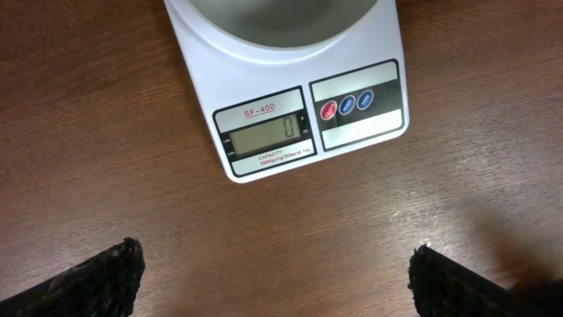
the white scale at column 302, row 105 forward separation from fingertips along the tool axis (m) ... 0.139
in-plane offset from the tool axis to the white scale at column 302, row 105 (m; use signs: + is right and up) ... [0.015, 0.014]
